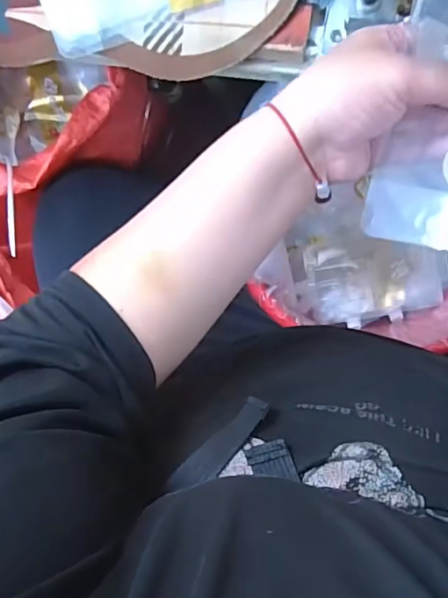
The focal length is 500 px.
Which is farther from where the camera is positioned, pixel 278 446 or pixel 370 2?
pixel 370 2

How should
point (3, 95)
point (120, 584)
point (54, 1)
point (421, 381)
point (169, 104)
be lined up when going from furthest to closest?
point (169, 104) > point (3, 95) > point (54, 1) > point (421, 381) > point (120, 584)

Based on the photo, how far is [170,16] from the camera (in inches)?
16.29

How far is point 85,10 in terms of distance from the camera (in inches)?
16.22

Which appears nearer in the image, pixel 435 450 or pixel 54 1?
pixel 435 450

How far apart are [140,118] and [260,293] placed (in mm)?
251

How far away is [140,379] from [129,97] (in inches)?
14.66

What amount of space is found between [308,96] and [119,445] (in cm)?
22.8

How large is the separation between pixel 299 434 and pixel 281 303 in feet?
0.932

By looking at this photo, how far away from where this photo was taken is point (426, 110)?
33.3 centimetres

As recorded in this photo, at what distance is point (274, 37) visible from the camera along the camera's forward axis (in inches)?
15.94

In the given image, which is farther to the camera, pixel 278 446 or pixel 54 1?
pixel 54 1

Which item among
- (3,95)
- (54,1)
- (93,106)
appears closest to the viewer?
(54,1)

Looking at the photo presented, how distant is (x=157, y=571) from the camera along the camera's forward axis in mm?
196

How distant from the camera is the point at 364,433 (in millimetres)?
306

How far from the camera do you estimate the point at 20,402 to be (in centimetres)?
26.8

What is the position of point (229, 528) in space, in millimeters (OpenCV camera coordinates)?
(3, 104, 215)

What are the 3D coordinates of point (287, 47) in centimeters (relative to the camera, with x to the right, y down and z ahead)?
(4.9, -18.9, 40.4)

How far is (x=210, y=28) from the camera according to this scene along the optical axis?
0.411 m

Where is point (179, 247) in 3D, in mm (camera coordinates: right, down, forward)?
(-26, -29, 302)

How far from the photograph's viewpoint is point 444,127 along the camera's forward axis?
32.6 cm

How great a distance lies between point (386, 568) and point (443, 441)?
0.122 meters

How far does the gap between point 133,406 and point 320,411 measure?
4.80 inches
